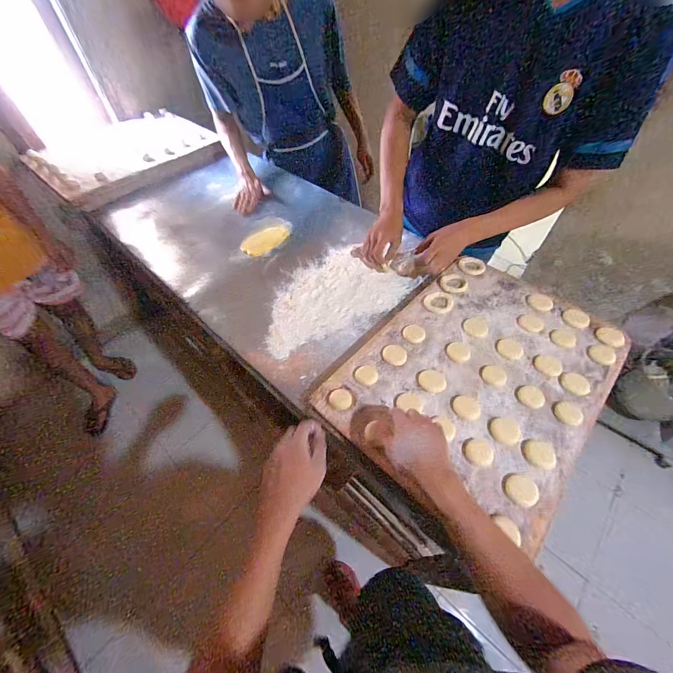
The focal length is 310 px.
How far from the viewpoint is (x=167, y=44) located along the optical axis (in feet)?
4.438

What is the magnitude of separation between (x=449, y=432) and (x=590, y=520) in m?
1.795

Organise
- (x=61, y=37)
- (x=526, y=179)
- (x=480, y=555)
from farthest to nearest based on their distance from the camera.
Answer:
(x=61, y=37) > (x=526, y=179) > (x=480, y=555)

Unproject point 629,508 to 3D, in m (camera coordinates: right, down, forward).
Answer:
(1.511, 0.890, 1.613)

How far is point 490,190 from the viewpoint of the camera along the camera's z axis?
82.3cm

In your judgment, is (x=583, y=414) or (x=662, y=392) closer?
(x=583, y=414)

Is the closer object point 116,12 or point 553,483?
point 553,483

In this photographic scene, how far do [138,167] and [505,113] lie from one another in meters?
1.283

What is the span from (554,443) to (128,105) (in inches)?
79.63

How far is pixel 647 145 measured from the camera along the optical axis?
104.6 centimetres

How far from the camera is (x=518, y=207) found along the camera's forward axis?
32.97 inches

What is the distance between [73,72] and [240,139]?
2.718 ft

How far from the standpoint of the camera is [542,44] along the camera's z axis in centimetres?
58.7

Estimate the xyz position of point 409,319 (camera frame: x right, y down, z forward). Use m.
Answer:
(0.171, -0.039, 0.733)

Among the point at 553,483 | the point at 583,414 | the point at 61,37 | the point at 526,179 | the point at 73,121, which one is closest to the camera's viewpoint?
the point at 553,483

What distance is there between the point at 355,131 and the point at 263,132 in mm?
360

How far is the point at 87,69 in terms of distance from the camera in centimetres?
130.3

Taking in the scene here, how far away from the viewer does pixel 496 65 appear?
2.110 ft

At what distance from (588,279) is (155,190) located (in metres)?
2.148

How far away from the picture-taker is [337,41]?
39.99 inches

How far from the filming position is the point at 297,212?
3.503ft

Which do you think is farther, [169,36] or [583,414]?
[169,36]

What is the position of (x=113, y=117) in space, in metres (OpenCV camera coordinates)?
(-1.016, -0.999, 1.423)
